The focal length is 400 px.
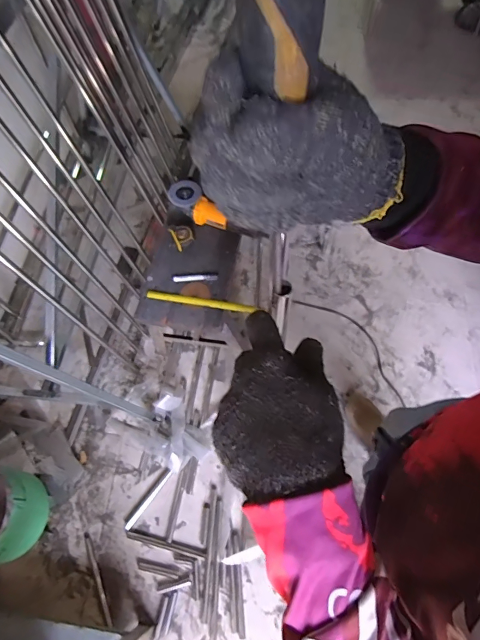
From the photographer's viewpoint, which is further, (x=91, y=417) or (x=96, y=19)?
(x=91, y=417)

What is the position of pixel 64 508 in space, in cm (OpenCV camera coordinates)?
(-54.3, 58.2, 122.6)

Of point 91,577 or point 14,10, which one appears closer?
point 14,10

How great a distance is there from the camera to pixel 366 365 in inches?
54.22

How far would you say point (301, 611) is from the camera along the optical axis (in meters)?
0.24

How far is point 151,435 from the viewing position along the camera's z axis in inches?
51.27

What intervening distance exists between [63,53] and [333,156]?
110.5cm

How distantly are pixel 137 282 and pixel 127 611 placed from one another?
3.425 ft

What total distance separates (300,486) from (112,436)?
3.939 feet

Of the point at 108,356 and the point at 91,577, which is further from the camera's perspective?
the point at 108,356

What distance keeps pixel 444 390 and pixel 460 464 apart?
3.642ft

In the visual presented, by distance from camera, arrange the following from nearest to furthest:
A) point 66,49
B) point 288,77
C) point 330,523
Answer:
point 288,77
point 330,523
point 66,49

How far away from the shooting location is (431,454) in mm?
360

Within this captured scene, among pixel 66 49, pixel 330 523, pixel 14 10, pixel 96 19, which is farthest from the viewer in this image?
pixel 96 19

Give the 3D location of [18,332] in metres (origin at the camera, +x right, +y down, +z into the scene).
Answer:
(-0.837, 0.048, 1.499)

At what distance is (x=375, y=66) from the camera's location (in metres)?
2.03

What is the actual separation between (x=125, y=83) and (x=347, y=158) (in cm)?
136.4

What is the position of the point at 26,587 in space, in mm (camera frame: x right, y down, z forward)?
(-611, 766, 1136)

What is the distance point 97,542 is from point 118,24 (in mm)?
1560

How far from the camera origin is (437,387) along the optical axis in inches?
51.47

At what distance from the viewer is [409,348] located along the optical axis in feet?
4.59

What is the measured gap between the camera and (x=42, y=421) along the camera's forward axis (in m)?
1.33

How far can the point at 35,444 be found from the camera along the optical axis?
130.0 centimetres
